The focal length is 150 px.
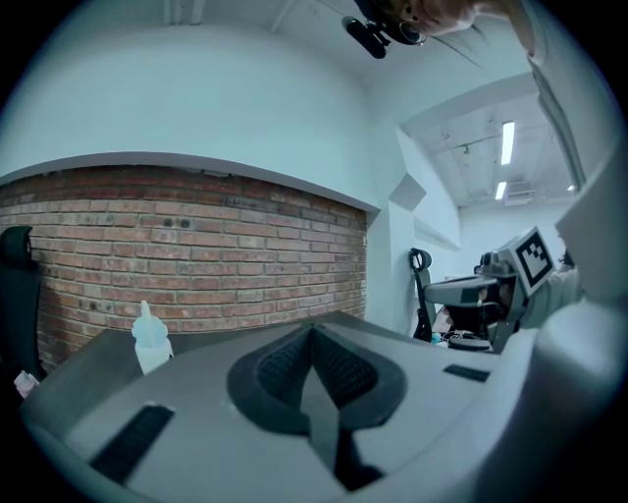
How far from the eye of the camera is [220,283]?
1.761ft

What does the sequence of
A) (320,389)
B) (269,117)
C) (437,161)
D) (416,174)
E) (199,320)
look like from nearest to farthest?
(320,389), (199,320), (269,117), (416,174), (437,161)

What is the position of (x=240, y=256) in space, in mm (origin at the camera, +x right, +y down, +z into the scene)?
(-309, 21, 588)

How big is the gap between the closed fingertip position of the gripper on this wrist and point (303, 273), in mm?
645

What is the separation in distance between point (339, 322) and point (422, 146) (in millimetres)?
3037

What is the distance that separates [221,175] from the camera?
0.54m

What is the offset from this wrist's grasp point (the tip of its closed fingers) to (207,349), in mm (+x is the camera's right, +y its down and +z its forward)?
(-367, 275, 273)

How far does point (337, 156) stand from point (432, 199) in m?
1.78

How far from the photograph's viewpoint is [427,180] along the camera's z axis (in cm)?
167.5

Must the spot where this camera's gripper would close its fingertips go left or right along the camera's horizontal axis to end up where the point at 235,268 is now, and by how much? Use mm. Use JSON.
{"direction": "left", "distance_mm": 337}

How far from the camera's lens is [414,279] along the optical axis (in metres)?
1.02

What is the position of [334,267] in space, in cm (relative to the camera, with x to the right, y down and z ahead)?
(11.8, 9.3, 86.0)

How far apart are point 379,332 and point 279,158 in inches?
33.64

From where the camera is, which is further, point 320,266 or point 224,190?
point 320,266

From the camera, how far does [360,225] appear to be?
39.64 inches

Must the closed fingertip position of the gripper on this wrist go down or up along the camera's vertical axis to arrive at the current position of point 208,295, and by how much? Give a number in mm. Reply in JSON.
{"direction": "down", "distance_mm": 120}

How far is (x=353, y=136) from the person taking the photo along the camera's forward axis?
0.84 metres

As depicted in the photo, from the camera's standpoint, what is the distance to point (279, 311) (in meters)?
0.67

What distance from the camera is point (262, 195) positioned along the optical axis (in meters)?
0.65

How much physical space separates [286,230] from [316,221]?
0.19 metres

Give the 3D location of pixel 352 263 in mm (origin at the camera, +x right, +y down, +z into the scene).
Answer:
(252, 77, 945)

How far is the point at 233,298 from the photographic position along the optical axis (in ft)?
1.84

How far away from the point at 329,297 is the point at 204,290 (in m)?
0.63

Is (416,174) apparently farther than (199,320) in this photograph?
Yes

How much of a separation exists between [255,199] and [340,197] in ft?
1.47

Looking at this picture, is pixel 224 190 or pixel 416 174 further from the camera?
pixel 416 174

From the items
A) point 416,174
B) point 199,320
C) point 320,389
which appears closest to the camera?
point 320,389
